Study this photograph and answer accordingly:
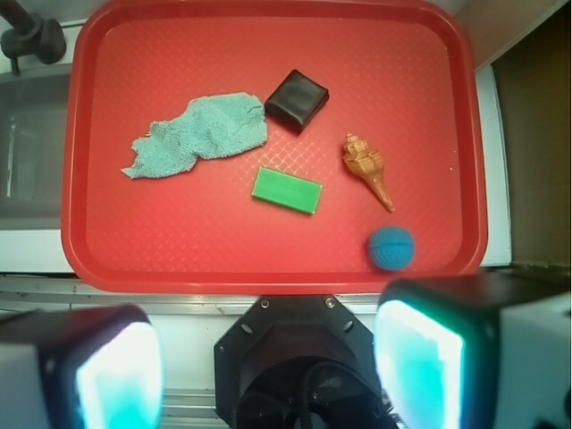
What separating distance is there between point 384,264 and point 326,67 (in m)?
0.20

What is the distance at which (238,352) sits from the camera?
24.9cm

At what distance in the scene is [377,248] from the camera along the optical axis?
0.876ft

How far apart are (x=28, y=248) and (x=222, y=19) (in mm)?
307

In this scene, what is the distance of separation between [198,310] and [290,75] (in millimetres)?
236

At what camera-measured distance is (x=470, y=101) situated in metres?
0.29

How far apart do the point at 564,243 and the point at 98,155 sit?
0.45 metres

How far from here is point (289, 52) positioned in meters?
0.29

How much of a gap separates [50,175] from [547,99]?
0.49 meters

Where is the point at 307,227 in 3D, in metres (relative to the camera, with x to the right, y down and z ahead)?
(0.034, 0.008, 0.283)

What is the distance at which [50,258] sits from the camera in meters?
0.28

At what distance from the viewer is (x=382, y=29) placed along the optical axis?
11.73 inches

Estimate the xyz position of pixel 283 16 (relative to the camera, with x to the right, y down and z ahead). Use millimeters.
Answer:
(13, -210, 295)

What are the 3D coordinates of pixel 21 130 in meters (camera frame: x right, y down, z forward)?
(-0.265, -0.094, 0.289)

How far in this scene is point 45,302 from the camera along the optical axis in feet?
0.91

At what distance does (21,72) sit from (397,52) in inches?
15.93

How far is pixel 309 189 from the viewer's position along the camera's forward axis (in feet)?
0.90

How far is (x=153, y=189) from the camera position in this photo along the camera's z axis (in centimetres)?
28.2
